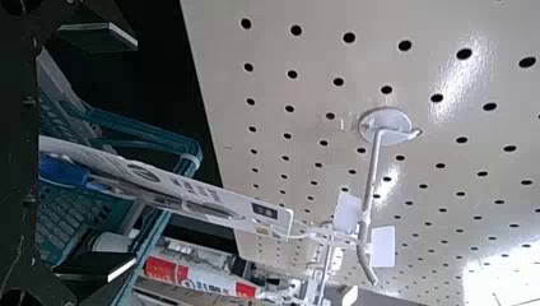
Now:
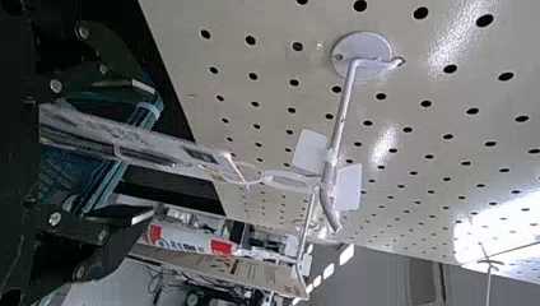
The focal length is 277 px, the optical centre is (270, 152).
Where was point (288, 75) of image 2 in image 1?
[319, 137]
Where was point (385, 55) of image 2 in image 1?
[405, 127]
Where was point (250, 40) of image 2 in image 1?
[289, 108]
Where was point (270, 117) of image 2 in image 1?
[298, 171]
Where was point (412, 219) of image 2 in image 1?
[425, 267]
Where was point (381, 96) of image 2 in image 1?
[400, 157]
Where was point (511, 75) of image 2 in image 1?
[514, 148]
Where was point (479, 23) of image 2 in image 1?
[485, 108]
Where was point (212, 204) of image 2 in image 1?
[222, 243]
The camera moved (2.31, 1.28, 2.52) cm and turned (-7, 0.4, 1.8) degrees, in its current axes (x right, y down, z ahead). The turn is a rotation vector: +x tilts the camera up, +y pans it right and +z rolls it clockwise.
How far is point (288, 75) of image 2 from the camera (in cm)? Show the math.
In image 1: (319, 137)
Lens distortion: small
With the camera's turn undone = (319, 137) rotated by (7, -0.4, -1.8) degrees = (317, 101)
Shift in x = 317 - 288 = 29 px
Pixels from centre = 317 - 270 = 47 px
Depth = (focal length * move right - pixels from centre * move ahead) / shift = (277 * 2.31 - 47 * 2.52) / 29 = (639.87 - 118.44) / 29 = 521.43 / 29 = 18.0 cm
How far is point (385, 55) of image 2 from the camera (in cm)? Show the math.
In image 1: (405, 127)
Lens distortion: small
With the camera's turn undone = (405, 127) rotated by (7, -0.4, -1.8) degrees = (404, 88)
Shift in y = 88 - 55 = 33 px
Pixels from centre = 88 - 152 = -64 px
Depth = (focal length * move down - pixels from centre * move ahead) / shift = (277 * 1.28 - (-64) * 2.52) / 33 = (354.56 - (-161.28)) / 33 = 515.84 / 33 = 15.6 cm
